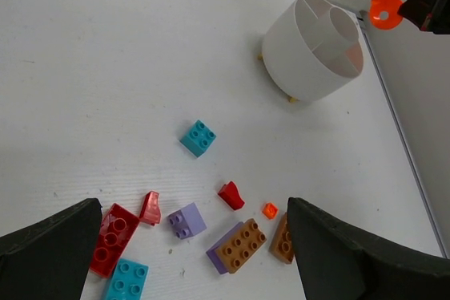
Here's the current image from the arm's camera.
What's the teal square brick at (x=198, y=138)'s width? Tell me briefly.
The teal square brick at (x=198, y=138): about 0.031 m.
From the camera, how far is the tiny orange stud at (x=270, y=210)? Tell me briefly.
0.422 m, roughly.
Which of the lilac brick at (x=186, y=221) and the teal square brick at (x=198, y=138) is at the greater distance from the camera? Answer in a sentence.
That's the teal square brick.
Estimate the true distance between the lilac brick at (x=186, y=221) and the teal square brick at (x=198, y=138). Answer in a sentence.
My estimate is 0.110 m.
